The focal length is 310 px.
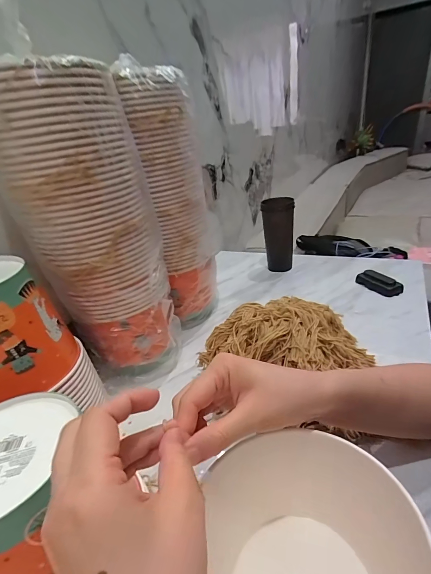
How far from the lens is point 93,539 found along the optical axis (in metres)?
0.123

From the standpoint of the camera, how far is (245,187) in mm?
1173

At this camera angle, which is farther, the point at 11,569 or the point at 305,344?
the point at 305,344

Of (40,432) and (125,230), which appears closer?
(40,432)

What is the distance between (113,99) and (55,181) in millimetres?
129

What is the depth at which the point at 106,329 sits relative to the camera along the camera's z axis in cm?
48.2

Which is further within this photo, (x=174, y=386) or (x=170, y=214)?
(x=170, y=214)

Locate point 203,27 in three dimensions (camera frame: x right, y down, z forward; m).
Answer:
(-0.025, -0.660, 0.889)

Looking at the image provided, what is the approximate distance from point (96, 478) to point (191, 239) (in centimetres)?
49.8

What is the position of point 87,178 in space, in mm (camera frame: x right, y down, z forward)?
(-155, -129, 410)

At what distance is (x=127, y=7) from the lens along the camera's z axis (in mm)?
690

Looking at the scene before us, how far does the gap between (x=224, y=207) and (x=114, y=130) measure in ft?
2.087

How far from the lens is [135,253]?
47.1 centimetres

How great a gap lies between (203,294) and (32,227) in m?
0.314

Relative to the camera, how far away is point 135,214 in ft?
1.500

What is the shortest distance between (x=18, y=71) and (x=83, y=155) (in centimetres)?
8.6

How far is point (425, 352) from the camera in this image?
19.73 inches

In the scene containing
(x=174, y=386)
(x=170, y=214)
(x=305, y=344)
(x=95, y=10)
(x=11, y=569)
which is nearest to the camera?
(x=11, y=569)

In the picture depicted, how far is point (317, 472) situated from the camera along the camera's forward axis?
0.264 metres

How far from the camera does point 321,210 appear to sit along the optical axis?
1.793 metres

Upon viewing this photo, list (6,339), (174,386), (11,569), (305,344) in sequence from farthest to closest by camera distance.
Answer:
(174,386) → (305,344) → (6,339) → (11,569)

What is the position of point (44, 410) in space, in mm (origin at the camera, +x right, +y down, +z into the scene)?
(-162, 121, 292)

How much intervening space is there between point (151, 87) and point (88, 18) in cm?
29.2
